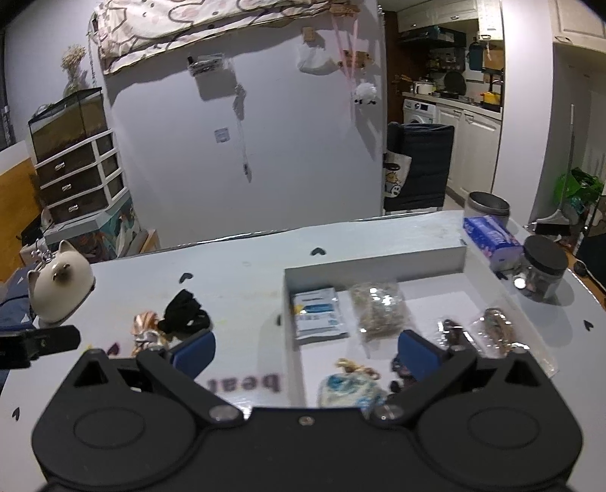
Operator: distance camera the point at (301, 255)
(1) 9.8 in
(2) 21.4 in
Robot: 2
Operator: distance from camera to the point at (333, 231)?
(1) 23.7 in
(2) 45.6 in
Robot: 1
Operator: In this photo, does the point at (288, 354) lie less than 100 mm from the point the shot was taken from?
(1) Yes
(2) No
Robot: 2
